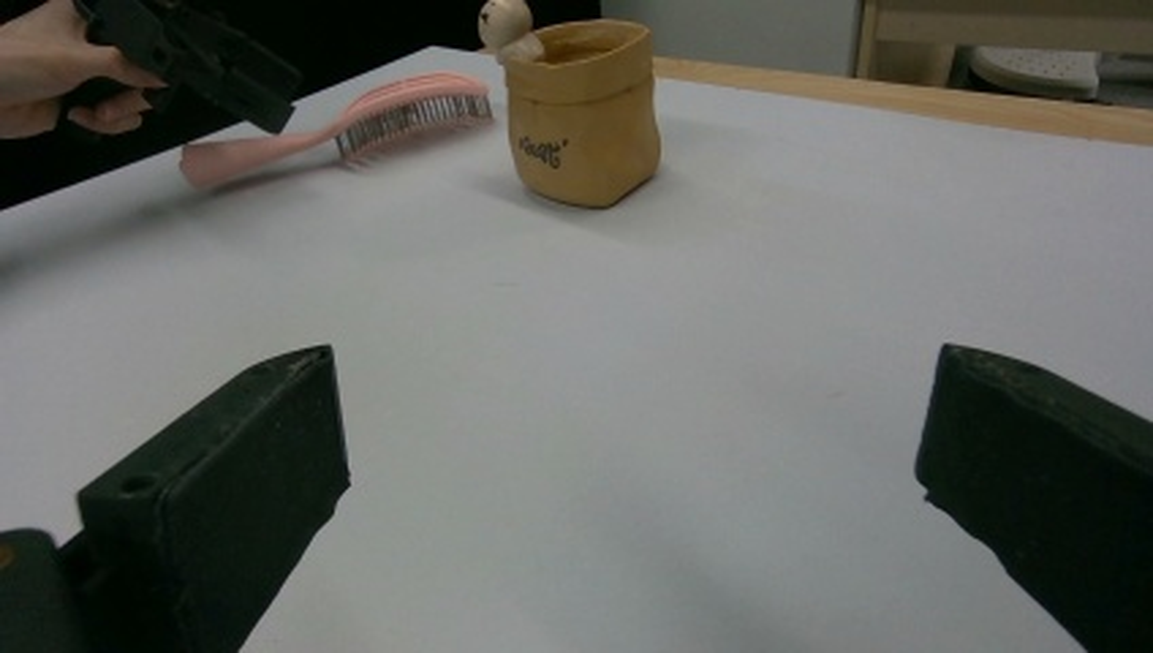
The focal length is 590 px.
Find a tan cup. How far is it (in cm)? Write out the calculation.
Position in the image: (583, 118)
Edges: (510, 120), (651, 108)
Size in the image = √((651 − 510)² + (120 − 108)²) = 142 px
Real size ≈ 7.3 cm
Depth = focal length × real size ÷ size in the image = 590 × 7.3 ÷ 142 = 30.3 cm
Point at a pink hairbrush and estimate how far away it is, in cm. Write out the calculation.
Position in the image: (439, 102)
Edges: (186, 177), (486, 88)
Size in the image = √((486 − 186)² + (177 − 88)²) = 313 px
Real size ≈ 22.4 cm
Depth = focal length × real size ÷ size in the image = 590 × 22.4 ÷ 313 = 42.2 cm
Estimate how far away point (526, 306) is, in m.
0.261
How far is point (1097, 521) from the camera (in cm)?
6.9
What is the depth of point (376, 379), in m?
0.240
